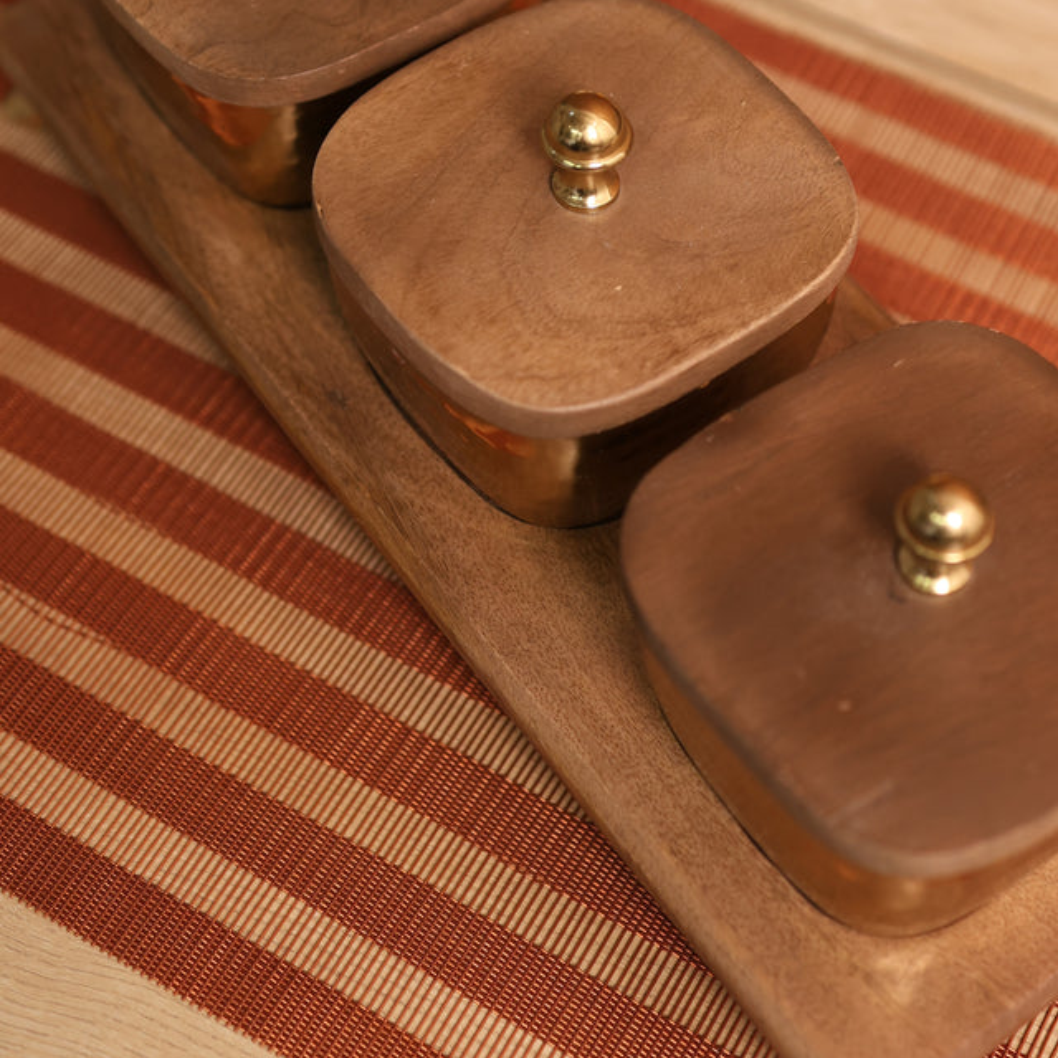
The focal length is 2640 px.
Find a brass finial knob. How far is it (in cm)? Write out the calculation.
Pixel: (586, 149)
Endpoints: (584, 210), (587, 93)
Size in pixels = √((587 − 584)² + (210 − 93)²) = 117 px
Physical size ≈ 2.4 cm
Distance = focal length × physical size ÷ size in pixels = 2640 × 2.4 ÷ 117 = 54.2 cm
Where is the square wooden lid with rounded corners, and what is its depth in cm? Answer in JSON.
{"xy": [901, 668], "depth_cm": 50.3}
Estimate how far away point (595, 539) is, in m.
0.592
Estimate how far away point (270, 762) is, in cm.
61.6
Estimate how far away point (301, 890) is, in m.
0.599
